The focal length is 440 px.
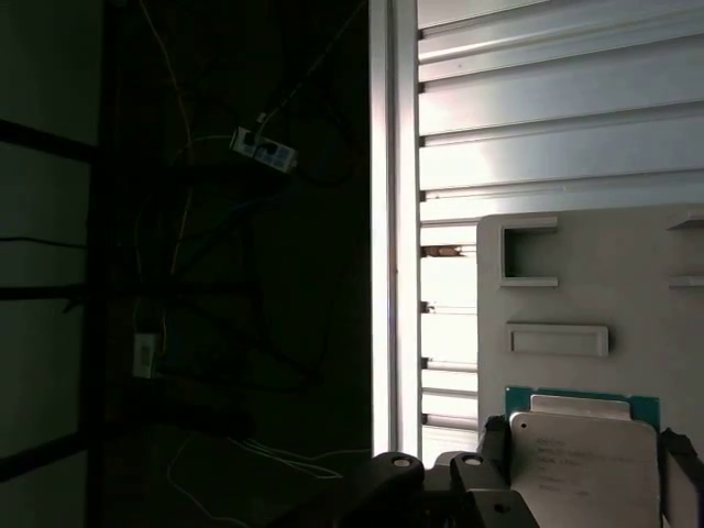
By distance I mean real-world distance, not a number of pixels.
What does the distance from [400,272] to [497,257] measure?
0.221 ft

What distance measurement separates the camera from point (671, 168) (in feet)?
0.799

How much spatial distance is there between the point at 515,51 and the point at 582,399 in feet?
0.753

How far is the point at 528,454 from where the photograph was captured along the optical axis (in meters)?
0.144

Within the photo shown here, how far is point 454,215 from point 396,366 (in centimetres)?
11.5

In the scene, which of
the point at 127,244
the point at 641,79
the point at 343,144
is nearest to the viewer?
the point at 641,79

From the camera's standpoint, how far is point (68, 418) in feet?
4.614

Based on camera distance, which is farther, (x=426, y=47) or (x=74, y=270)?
(x=74, y=270)

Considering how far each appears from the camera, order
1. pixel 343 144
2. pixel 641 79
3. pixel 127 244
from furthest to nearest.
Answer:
pixel 127 244
pixel 343 144
pixel 641 79

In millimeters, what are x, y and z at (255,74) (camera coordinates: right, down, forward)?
(-280, -589, 1288)

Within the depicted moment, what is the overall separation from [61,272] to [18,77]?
561 millimetres

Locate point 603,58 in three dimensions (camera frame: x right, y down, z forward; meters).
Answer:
(0.152, -0.128, 0.258)

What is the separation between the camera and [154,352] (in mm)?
1438

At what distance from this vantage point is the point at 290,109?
1.238 meters

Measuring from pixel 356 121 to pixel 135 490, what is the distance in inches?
55.14

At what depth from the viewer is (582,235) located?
259 millimetres

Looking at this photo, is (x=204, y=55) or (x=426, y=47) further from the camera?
(x=204, y=55)

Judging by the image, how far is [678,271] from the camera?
0.240m

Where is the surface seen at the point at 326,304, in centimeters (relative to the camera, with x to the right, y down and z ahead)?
(-6.5, 8.6, 119.0)

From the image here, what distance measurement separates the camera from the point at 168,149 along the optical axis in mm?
1438

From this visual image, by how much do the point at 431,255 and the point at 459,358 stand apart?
0.071 metres

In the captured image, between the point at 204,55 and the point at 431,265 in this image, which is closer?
the point at 431,265

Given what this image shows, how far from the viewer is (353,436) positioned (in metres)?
1.160
